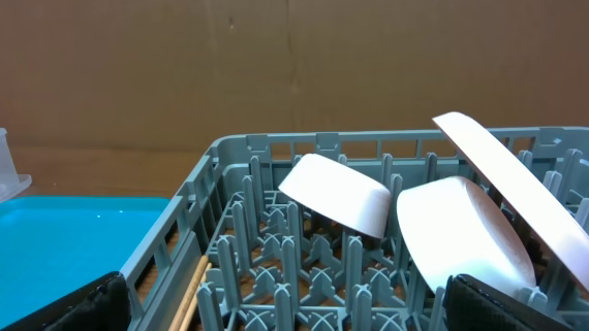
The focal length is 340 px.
Could you estimate how far the brown cardboard wall at (269, 56) is from the camera?
[1] 12.7 inches
[2] 4.0 inches
[3] 22.6 inches
[4] 7.1 inches
3
is the camera less than 10 inches away from point (498, 111)
[1] Yes
[2] No
2
Pick the nearer of point (270, 43) and point (306, 233).
[1] point (306, 233)
[2] point (270, 43)
1
If I'm looking through this camera, how far away is point (221, 28)?
[1] 5.6 inches
[2] 2.8 inches
[3] 11.2 inches
[4] 22.5 inches
4
